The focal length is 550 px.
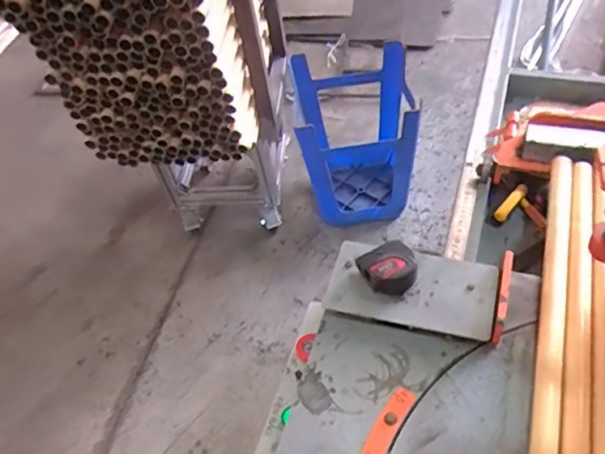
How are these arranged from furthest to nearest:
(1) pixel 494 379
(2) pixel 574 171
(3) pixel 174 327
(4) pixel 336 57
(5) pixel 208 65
(4) pixel 336 57
(3) pixel 174 327
(5) pixel 208 65
(2) pixel 574 171
(1) pixel 494 379

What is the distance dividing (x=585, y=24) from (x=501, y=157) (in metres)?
1.619

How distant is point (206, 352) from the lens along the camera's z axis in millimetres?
1423

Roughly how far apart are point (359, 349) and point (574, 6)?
216.3 centimetres

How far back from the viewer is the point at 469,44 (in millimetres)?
2129

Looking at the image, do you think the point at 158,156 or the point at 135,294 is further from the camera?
the point at 135,294

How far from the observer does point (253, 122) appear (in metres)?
1.333

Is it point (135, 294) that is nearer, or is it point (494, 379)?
point (494, 379)

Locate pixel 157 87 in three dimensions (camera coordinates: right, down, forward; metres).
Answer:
(-0.284, -0.275, 1.098)

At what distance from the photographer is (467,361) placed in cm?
62.5

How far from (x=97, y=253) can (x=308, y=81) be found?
0.799 meters

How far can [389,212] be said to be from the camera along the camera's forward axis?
63.01 inches

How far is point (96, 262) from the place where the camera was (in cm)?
162.9

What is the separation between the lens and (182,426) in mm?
1311

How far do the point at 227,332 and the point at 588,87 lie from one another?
1017mm

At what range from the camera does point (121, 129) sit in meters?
1.201

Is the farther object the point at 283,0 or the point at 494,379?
the point at 283,0

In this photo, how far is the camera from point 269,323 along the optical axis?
1471 mm

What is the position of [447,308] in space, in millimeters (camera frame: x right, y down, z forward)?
(173, 97, 642)

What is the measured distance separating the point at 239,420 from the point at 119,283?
511 millimetres

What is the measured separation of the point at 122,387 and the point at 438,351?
1.010 m

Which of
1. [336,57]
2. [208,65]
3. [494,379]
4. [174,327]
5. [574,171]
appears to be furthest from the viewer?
[336,57]

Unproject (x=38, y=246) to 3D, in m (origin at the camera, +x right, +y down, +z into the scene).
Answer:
(-0.784, 0.057, 1.686)
